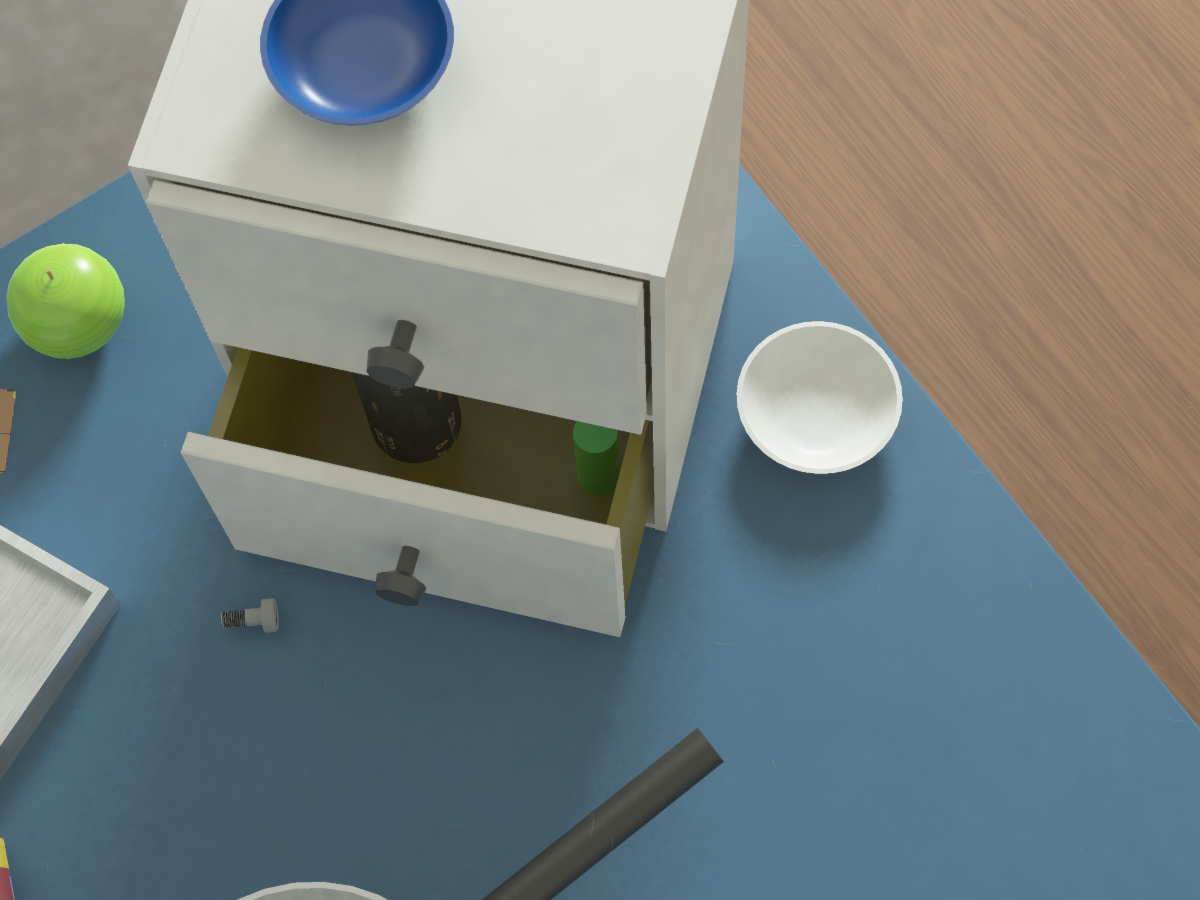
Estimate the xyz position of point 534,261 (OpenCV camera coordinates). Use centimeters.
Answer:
(-2.9, -8.4, 97.9)

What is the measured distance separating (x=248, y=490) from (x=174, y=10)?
0.654m

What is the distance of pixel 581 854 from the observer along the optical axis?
1099 mm

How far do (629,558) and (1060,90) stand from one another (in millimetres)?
1182

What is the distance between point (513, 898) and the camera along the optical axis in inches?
43.24

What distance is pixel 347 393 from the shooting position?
1.302 metres

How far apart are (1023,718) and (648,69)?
17.61 inches

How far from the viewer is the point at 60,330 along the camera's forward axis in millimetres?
1278

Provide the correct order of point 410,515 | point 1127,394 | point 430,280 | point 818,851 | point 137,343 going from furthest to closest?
point 1127,394, point 137,343, point 818,851, point 410,515, point 430,280

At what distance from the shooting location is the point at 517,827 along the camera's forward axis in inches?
47.82

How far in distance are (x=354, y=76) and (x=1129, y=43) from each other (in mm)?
1423

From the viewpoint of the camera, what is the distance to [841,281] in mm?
2156

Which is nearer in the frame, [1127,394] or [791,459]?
[791,459]

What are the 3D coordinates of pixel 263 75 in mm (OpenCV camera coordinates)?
(-154, -171, 1009)

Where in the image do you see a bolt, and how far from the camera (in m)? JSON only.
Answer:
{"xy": [254, 616], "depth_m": 1.249}

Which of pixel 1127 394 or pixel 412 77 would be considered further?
pixel 1127 394

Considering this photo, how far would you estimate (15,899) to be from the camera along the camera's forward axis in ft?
3.965

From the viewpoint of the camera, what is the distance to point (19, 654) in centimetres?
125.6
